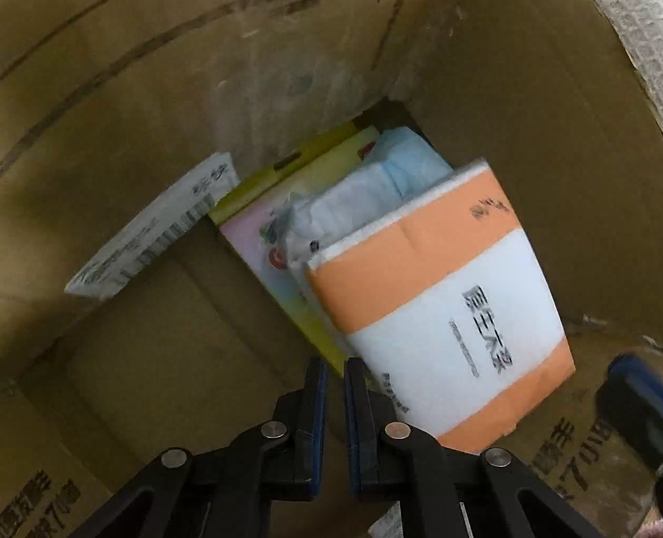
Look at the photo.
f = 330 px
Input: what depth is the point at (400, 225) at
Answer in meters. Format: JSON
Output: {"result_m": 0.123}
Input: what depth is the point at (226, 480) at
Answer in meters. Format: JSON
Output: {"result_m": 0.061}
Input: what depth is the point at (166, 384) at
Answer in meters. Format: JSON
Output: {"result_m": 0.185}
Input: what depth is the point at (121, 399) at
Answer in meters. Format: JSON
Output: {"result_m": 0.175}
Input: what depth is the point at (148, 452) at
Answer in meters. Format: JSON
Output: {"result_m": 0.175}
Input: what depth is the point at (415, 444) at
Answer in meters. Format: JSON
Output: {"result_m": 0.069}
